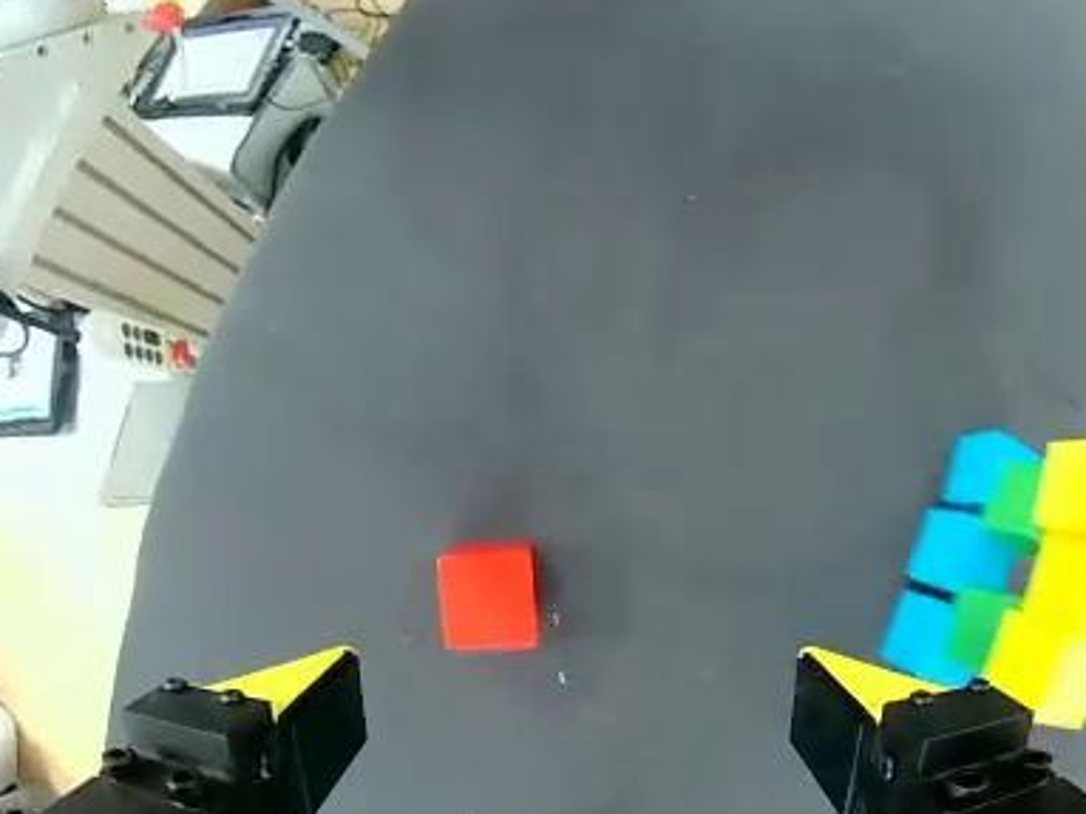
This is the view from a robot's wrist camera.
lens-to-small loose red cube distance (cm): 17.9
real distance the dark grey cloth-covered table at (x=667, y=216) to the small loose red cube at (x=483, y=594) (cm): 15.5
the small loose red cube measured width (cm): 3.2
